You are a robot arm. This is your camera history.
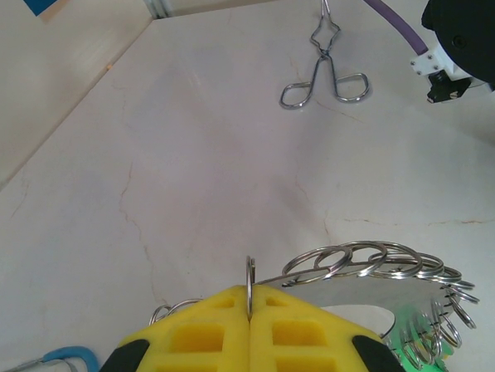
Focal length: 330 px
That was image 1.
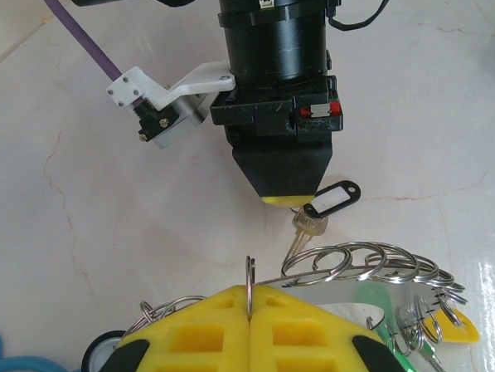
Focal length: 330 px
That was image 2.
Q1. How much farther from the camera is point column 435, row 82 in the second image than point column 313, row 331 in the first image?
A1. 24.6 cm.

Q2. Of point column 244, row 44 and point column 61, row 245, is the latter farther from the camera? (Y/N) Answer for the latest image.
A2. Y.

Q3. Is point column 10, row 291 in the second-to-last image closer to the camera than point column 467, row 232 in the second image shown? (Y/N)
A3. N.

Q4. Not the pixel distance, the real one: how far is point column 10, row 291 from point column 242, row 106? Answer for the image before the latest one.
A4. Around 34.2 cm.

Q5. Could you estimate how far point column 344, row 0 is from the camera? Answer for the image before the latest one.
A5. Around 51.9 cm.

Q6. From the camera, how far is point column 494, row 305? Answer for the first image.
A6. Around 21.3 cm.

